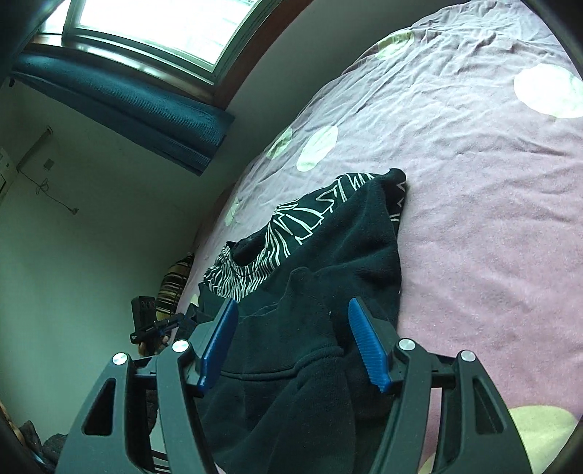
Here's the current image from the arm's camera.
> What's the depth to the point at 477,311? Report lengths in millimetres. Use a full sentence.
The camera is separated from the point at 477,311 by 92 millimeters.
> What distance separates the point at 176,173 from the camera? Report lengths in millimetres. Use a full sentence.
The distance from the camera to the point at 176,173 comes out to 985 millimeters.
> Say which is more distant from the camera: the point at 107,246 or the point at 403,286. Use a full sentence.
Of the two, the point at 107,246 and the point at 403,286, the farther is the point at 107,246.
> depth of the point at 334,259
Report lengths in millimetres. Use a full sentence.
Seen from the camera, the point at 334,259 lies at a depth of 181 millimeters.
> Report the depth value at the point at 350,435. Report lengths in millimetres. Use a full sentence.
The distance from the camera to the point at 350,435 comes out to 82 millimeters.
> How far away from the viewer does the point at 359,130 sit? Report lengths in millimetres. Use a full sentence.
The depth of the point at 359,130 is 277 millimeters.
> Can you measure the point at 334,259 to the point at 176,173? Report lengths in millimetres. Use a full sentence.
The segment joining the point at 334,259 and the point at 176,173 has a length of 1078 millimeters.
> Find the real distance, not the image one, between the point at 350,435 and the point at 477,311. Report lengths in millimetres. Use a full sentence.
The point at 350,435 and the point at 477,311 sit about 96 millimeters from each other.
